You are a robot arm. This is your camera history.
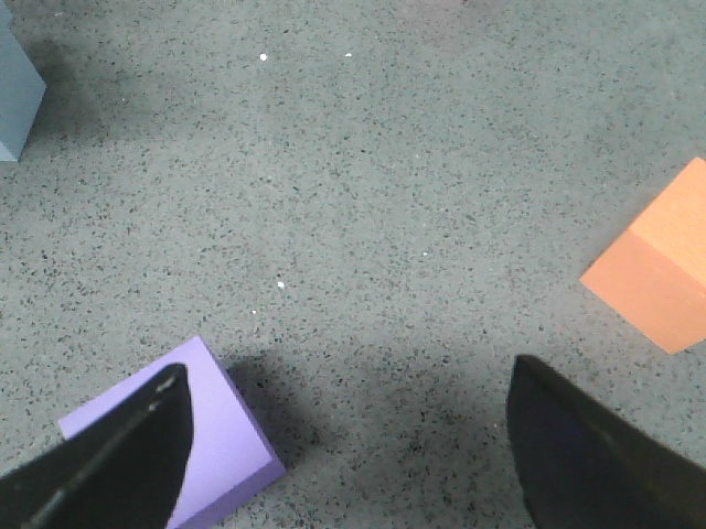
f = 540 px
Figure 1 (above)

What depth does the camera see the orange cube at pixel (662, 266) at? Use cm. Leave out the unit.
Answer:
25.2
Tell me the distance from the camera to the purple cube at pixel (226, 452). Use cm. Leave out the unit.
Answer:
20.7
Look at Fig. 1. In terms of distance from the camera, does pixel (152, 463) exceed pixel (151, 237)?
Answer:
No.
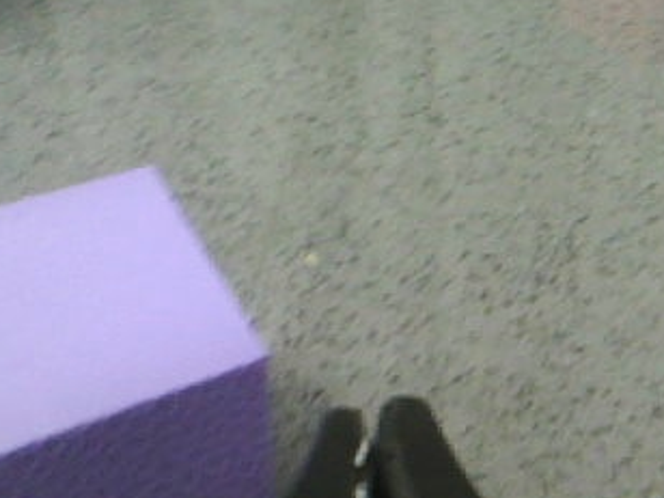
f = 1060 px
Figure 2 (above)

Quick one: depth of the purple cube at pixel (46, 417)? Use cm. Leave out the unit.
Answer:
16.7
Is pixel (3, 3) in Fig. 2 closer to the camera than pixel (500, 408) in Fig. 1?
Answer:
No.
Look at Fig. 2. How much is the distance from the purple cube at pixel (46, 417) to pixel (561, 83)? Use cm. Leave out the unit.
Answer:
24.3
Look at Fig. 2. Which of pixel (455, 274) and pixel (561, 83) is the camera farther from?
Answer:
pixel (561, 83)
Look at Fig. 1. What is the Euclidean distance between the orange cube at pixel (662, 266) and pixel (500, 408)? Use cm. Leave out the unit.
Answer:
10.2
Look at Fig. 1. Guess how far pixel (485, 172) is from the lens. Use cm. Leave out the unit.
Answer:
33.7
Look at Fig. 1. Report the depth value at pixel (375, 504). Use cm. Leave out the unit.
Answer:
25.5
